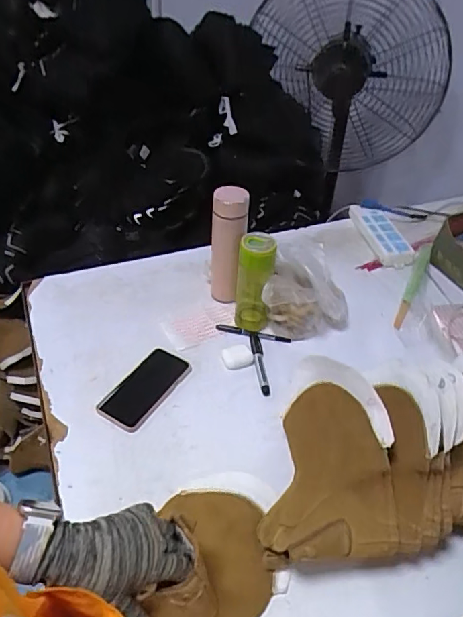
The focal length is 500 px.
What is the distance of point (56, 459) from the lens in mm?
735

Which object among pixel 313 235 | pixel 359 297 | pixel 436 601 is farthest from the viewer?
pixel 313 235

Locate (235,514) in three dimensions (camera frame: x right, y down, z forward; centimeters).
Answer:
(0.5, 28.2, 67.8)

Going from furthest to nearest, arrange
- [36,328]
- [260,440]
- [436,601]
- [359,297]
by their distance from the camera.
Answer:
[359,297]
[36,328]
[260,440]
[436,601]

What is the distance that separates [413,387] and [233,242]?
1.412ft

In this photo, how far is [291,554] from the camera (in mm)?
560

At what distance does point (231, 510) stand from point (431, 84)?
1233 millimetres

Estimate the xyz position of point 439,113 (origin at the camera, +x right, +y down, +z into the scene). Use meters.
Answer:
(0.597, -0.562, 1.425)

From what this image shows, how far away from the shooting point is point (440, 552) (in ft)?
2.150

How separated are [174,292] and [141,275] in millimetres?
95

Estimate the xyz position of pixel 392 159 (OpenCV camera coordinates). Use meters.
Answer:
(0.514, -0.476, 1.580)

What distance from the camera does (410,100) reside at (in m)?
1.401

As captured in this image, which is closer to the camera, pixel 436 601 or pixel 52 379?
pixel 436 601

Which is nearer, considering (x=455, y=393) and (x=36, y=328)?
(x=455, y=393)

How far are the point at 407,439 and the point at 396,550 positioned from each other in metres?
0.129

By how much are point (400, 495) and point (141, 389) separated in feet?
1.435

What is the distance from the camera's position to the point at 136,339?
3.142 ft

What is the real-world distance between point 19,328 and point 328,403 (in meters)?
1.195

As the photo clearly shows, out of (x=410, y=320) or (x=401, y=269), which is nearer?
(x=410, y=320)

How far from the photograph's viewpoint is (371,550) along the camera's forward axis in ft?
1.925

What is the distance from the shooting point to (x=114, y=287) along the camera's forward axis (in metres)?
1.076

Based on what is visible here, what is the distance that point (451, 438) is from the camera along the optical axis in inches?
23.60

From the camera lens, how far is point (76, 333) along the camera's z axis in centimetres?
97.2
